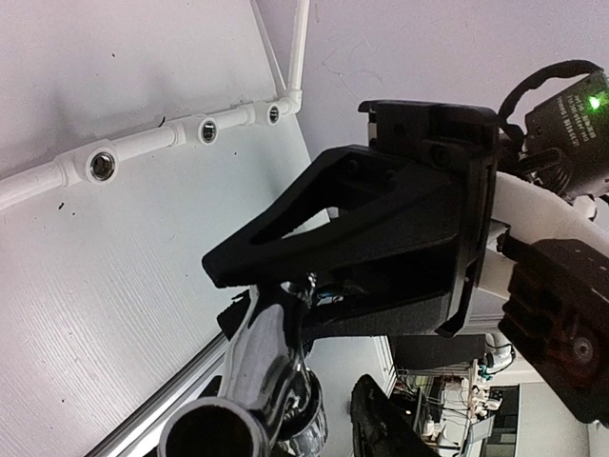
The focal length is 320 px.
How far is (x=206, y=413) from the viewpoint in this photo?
0.06m

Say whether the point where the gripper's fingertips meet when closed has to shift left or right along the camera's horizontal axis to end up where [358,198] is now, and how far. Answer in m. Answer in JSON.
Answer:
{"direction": "right", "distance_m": 0.023}

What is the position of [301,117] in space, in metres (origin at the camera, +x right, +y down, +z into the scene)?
(0.010, -0.227, 0.677)

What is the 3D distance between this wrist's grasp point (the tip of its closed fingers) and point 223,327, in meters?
0.03

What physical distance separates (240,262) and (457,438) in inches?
140.73

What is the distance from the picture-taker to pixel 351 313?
10.2cm

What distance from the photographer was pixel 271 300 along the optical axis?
0.09 meters

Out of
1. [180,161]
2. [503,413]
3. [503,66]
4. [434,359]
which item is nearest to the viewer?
[180,161]

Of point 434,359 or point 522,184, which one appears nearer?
point 522,184

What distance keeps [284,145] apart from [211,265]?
539mm

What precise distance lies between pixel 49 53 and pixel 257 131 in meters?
0.36

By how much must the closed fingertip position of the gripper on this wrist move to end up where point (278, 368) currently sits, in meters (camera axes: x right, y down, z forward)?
(-0.005, -0.018, -0.024)

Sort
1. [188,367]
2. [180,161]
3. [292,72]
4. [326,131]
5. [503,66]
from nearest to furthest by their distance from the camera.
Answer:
1. [188,367]
2. [180,161]
3. [503,66]
4. [292,72]
5. [326,131]

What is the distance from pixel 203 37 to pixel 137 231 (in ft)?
1.09

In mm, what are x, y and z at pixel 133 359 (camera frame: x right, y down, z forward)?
(-184, 155, 313)

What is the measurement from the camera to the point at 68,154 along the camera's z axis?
0.884ft

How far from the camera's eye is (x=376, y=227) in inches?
3.54

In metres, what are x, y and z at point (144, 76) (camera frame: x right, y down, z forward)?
(-0.200, -0.192, 0.365)

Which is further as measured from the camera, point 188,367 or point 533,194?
point 188,367

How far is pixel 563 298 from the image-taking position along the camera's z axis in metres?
0.06

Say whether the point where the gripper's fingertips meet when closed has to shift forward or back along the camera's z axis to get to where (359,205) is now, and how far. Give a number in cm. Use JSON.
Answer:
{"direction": "forward", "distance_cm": 2.7}

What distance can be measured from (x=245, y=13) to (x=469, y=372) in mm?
3002

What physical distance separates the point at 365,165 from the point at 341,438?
0.72m

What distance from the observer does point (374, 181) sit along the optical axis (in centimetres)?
12.0

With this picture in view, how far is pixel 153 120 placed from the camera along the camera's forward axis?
0.38 m

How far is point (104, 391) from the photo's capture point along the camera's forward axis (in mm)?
275

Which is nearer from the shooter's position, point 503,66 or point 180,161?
point 180,161
